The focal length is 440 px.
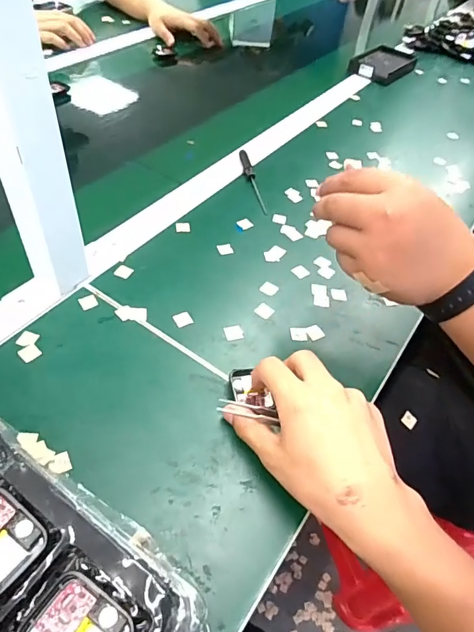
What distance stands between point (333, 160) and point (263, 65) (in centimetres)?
140.3

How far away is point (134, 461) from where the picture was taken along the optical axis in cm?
33.5

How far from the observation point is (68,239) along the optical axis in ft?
1.302

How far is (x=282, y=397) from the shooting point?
0.309 meters

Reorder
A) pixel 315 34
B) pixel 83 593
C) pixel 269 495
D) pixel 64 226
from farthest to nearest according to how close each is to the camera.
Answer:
pixel 315 34
pixel 64 226
pixel 269 495
pixel 83 593

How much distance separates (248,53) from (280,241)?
1.616m

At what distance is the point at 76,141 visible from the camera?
121.0 centimetres

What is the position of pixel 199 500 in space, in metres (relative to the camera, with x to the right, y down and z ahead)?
(-0.028, 0.138, 0.320)

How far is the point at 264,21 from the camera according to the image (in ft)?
4.508

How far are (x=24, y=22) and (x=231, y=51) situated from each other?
1.780 metres

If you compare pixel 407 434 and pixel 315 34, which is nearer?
pixel 407 434

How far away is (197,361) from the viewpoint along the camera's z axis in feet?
1.308

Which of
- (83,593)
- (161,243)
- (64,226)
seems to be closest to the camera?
(83,593)

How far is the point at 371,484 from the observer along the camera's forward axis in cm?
28.2

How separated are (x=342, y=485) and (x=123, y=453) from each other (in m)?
0.168

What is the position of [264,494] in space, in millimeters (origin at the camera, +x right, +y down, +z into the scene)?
(21, 135, 326)

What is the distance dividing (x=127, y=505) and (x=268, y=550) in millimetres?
105

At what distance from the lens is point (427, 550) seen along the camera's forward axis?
10.88 inches

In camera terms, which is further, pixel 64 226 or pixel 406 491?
pixel 64 226

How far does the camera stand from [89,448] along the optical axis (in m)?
0.336

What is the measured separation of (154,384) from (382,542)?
21.4 cm

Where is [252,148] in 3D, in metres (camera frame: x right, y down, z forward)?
(0.021, -0.242, 0.646)

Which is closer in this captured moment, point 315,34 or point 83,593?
point 83,593
